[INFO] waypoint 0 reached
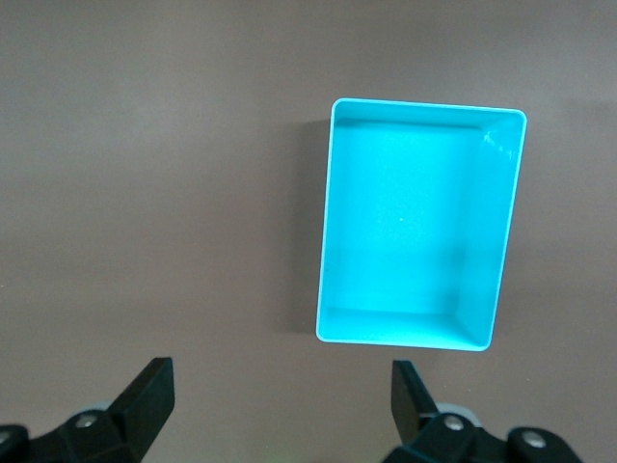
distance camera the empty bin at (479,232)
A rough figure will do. Roughly 54cm
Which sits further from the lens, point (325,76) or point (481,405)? Point (481,405)
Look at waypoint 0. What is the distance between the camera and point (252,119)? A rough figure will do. Roughly 55cm
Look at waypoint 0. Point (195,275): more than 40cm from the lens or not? Yes
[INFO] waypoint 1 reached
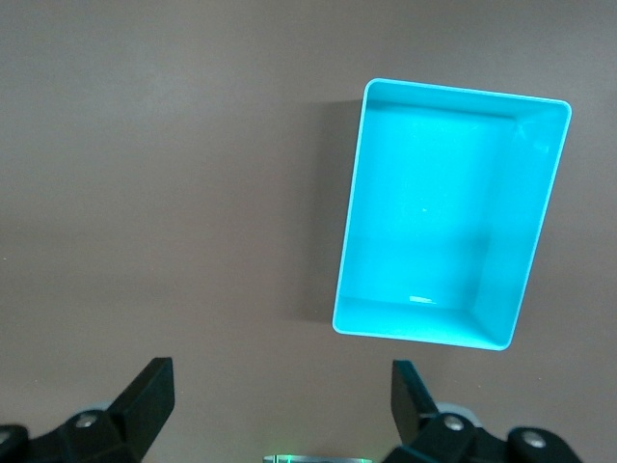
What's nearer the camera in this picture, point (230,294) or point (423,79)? Point (423,79)
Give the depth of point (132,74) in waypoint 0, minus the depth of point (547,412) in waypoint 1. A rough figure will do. -8cm
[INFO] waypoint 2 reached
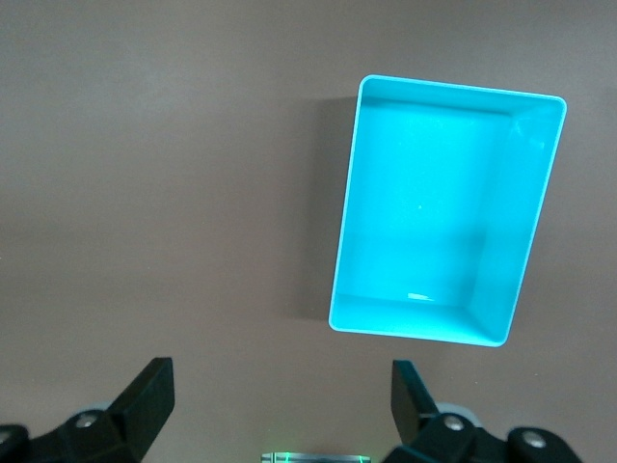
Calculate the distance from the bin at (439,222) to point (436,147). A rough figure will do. Roughly 11cm
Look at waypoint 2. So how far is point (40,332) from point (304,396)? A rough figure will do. Roughly 45cm
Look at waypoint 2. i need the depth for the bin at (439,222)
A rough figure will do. Roughly 56cm
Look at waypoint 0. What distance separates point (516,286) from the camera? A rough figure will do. Roughly 59cm
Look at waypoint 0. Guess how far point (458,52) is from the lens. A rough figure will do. Roughly 53cm
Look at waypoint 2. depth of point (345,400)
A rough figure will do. Roughly 63cm
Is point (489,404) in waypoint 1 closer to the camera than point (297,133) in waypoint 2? No
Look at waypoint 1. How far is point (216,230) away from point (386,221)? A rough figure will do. Roughly 26cm
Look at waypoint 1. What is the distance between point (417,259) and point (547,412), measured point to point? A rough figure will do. Roughly 36cm
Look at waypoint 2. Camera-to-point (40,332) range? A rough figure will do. Roughly 61cm
